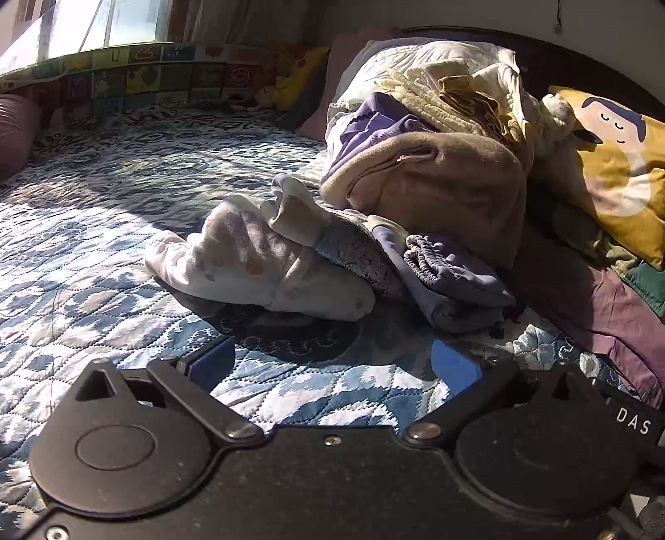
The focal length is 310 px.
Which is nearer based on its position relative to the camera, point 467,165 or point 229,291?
point 229,291

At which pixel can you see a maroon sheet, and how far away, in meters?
(582,299), 0.375 meters

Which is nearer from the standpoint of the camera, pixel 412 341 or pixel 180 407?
pixel 180 407

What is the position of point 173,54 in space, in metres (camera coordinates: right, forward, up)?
(-0.741, 1.025, 0.984)

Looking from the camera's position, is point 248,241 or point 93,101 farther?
point 93,101

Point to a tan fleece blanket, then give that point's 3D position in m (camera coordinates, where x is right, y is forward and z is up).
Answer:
[437,187], at (0.143, 0.406, 0.112)

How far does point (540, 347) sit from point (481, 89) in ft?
1.65

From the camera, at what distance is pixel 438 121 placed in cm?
44.6

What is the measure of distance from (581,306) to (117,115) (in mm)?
1738

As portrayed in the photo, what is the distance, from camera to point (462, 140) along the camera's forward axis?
1.164 feet

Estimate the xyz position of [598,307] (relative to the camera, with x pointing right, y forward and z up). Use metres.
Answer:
(0.418, 0.354, -0.063)

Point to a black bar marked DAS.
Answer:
(634, 420)

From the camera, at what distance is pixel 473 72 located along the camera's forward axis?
521mm

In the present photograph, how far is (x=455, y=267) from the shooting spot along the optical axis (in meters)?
0.35

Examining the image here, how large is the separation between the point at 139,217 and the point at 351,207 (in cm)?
35.4

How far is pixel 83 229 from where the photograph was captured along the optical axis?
0.38 meters

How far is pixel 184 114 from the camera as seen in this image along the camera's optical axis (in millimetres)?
1199

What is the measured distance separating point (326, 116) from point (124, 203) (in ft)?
2.72

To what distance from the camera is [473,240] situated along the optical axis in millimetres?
434

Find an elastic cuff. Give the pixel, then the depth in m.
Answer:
(430,260), 0.358 m

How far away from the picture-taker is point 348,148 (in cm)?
47.9
